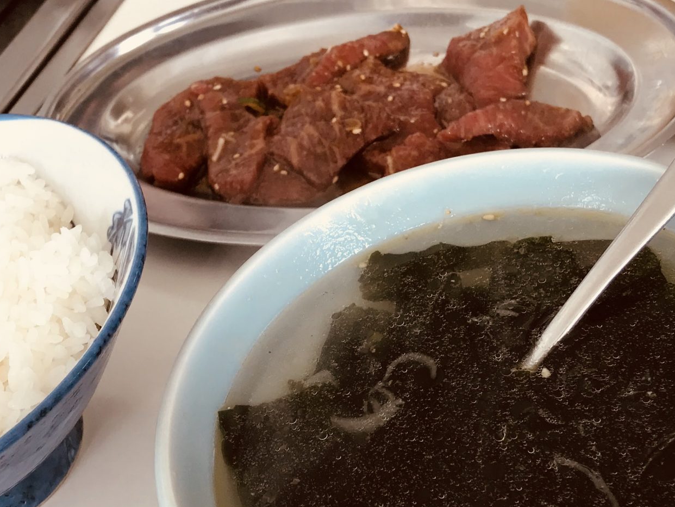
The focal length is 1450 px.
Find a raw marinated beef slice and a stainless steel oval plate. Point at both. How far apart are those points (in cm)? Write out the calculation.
Raw marinated beef slice: pixel (520, 124), depth ~ 44.7 cm
Stainless steel oval plate: pixel (432, 1), depth ~ 52.8 cm
Offset across the image ~ 5.9 cm
Depth offset = 52.8 - 44.7 = 8.1 cm
Straight-line distance = sqrt(offset across the image**2 + depth offset**2) = sqrt(5.9**2 + 8.1**2) = 10.0 cm
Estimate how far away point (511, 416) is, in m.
0.345
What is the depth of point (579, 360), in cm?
35.2
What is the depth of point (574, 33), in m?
0.492
